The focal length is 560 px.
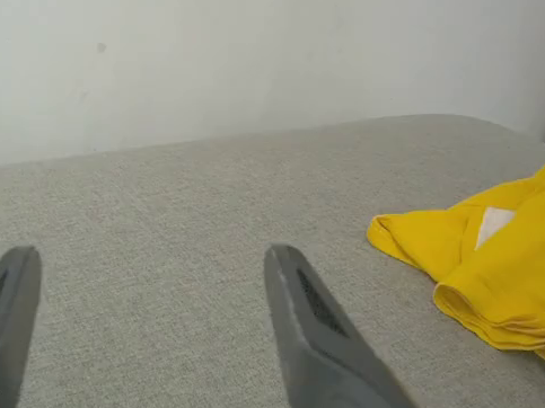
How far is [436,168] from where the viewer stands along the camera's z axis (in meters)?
0.48

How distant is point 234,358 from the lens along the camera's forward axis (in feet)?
0.80

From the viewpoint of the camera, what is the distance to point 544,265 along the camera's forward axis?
1.011ft

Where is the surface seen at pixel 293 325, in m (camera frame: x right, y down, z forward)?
(0.003, 0.019, 0.089)

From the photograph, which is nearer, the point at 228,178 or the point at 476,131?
the point at 228,178

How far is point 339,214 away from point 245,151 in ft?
0.35

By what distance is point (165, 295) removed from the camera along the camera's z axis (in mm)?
271

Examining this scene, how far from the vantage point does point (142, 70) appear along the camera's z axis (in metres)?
0.56

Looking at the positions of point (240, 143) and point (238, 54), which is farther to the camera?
point (238, 54)

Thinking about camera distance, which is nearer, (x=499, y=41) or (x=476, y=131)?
(x=476, y=131)

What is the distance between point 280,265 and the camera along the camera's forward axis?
101mm

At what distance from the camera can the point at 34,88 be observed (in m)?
0.50

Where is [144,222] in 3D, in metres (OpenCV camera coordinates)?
(-0.076, 0.011, 0.328)

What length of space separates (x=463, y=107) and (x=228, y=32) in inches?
18.49

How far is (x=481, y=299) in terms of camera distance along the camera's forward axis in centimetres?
30.6

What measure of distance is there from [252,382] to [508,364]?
0.13 metres

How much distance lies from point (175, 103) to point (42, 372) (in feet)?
1.41
